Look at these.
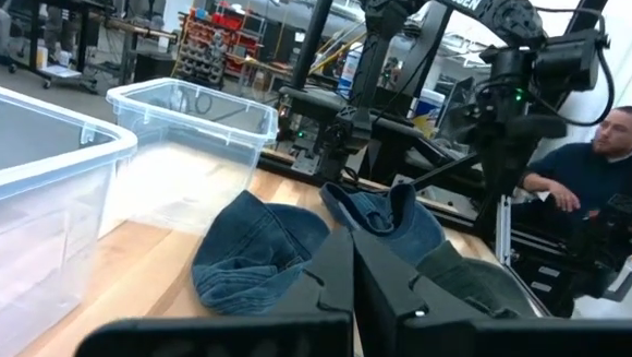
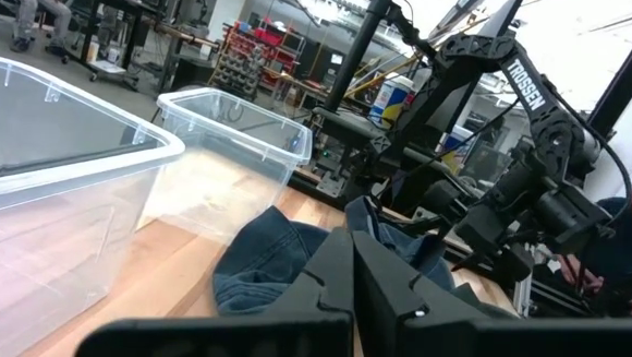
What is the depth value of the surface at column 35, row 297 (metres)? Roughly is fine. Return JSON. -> {"estimate_m": 0.2}
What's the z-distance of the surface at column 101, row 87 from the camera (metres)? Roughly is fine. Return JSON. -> {"estimate_m": 2.8}
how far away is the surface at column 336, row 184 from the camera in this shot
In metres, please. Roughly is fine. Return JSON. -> {"estimate_m": 0.8}
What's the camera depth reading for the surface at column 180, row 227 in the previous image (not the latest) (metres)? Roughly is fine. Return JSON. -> {"estimate_m": 0.4}
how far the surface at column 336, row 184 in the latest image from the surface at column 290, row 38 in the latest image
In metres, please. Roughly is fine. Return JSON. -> {"estimate_m": 3.7}
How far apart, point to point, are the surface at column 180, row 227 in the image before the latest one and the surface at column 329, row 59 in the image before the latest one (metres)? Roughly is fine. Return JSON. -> {"estimate_m": 1.0}
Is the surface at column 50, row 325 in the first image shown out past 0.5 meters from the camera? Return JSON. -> {"estimate": false}
